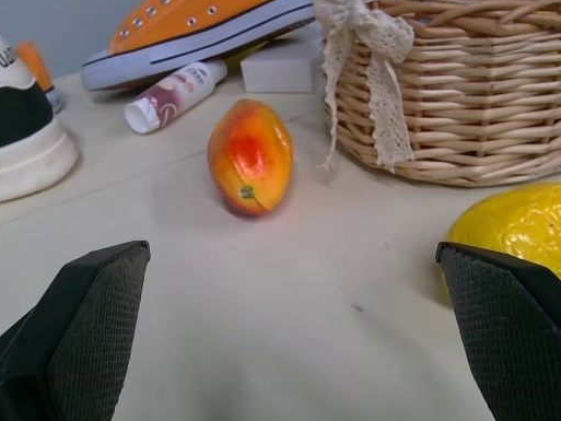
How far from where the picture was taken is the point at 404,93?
0.802ft

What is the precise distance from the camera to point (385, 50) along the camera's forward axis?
229 millimetres

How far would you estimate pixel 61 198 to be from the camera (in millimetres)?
319

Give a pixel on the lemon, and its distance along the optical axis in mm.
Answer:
(534, 235), 164 mm

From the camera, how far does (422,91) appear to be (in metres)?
0.238

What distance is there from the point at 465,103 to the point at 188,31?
11.79 inches

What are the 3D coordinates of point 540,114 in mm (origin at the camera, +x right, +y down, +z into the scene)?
(137, -51, 235)

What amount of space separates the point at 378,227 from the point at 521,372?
0.172 m

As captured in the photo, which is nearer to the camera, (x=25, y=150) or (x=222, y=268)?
(x=222, y=268)

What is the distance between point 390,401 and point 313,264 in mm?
85

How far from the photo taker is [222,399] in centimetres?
16.4

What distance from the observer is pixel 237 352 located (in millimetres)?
182

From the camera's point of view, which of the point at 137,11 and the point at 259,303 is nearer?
the point at 259,303

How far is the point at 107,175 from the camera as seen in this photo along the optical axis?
341mm

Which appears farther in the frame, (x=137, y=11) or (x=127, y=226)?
(x=137, y=11)

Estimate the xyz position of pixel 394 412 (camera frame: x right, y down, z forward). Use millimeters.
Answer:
(40, 72, 152)

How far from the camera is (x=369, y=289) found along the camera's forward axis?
20.6 cm

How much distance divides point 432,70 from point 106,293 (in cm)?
21.1
